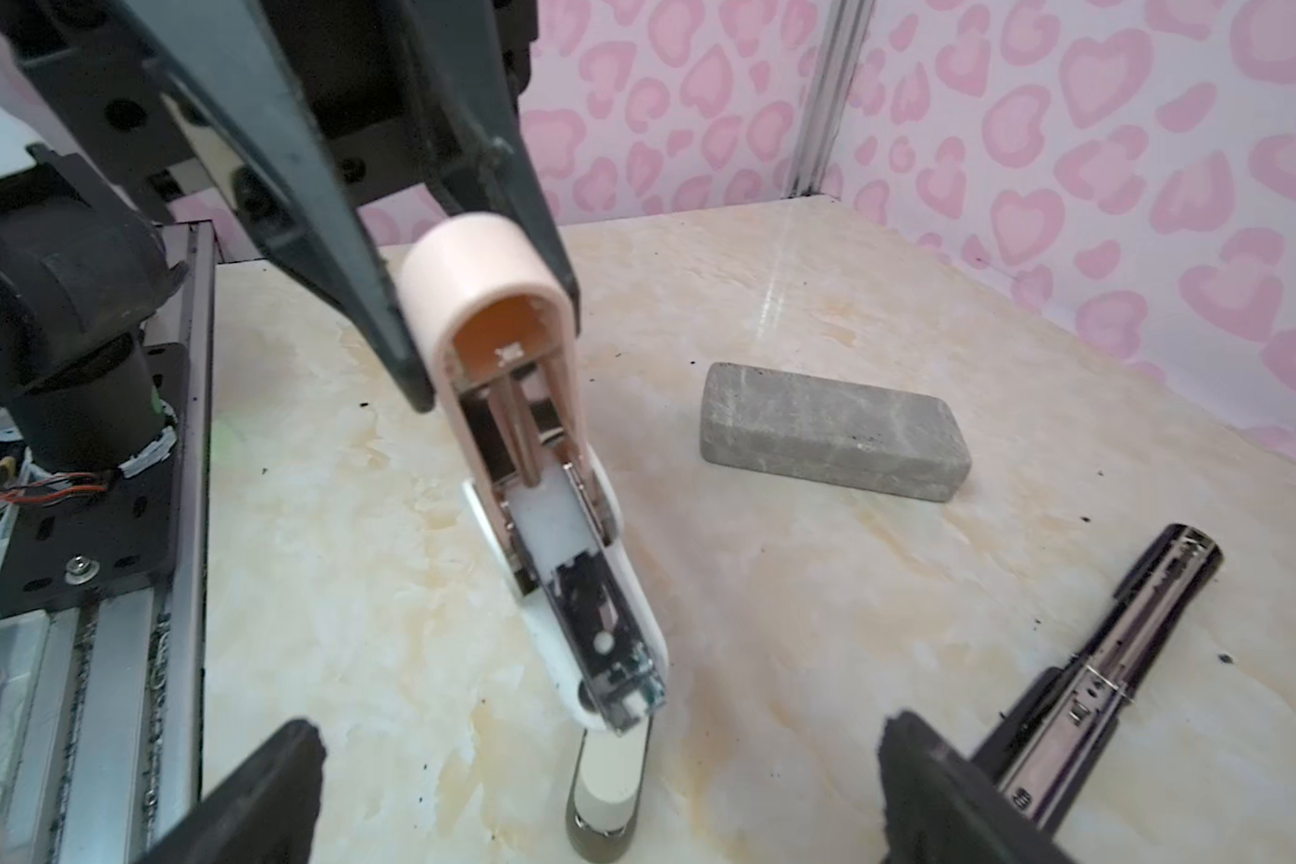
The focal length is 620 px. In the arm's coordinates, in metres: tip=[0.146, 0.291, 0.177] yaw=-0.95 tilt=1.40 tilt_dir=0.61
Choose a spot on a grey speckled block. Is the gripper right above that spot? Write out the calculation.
Grey speckled block: at (835, 429)
Going straight down, the gripper lands: below the picture
Gap right in the picture ≈ 0.162 m
Gap up in the picture ≈ 0.251 m
Picture right, in the arm's axes = (cos(yaw), sin(yaw)) = (cos(-0.95), sin(-0.95)) = (0.582, -0.813)
Picture up, in the arm's axes = (-sin(yaw), cos(yaw)) = (0.813, 0.582)
Move = gap right * picture right + gap up * picture up = 0.162 * (0.582, -0.813) + 0.251 * (0.813, 0.582) = (0.298, 0.014) m
New position = tip + move = (0.146, 0.291) + (0.298, 0.014) = (0.444, 0.305) m
Length of the move = sqrt(0.298^2 + 0.014^2) = 0.298 m
Lined up (within 0.02 m)? 0.298 >= 0.02, so no
